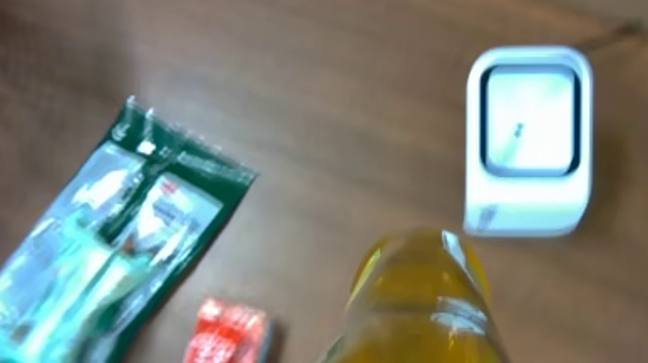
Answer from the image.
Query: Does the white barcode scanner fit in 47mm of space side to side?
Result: No.
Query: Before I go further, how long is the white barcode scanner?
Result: It comes to about 145mm.
